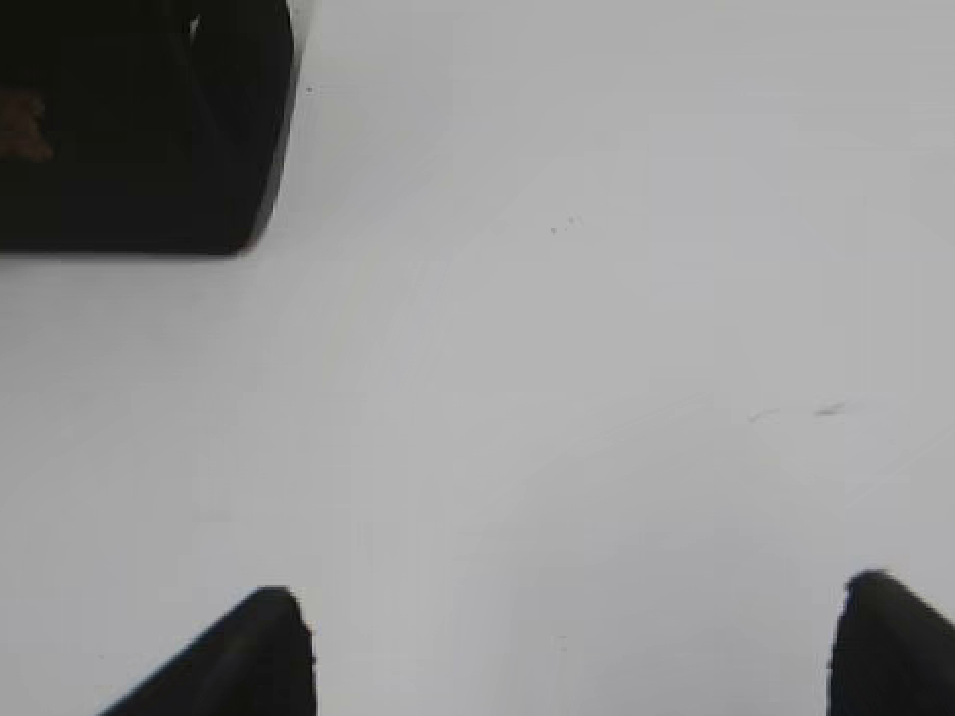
Query: How far off is the black bag seen at (x=115, y=125) from whoever took this picture? Answer in a sentence.
Result: It's roughly 15.6 inches from the lens.
Query: How far do I need to slide sideways to line up with the black bag seen at (x=115, y=125)? Tell me briefly.
Result: Around 6.9 inches to the left.
Query: Given the wrist camera frame, should the end effector be moved up or down to point directly at the black bag seen at (x=115, y=125)? Answer in a sentence.
Result: Shift up.
